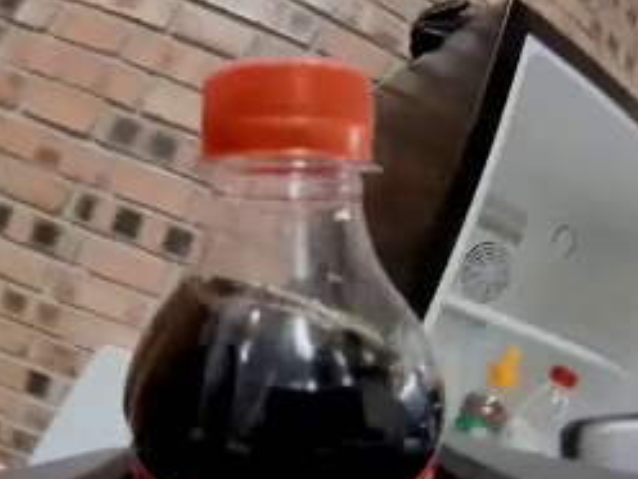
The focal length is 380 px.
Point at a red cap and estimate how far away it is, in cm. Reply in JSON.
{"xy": [266, 109], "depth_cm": 6.8}
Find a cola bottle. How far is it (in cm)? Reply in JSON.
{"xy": [281, 387], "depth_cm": 6.4}
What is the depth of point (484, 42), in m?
0.235
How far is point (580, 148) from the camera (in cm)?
30.9
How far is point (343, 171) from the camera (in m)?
0.073
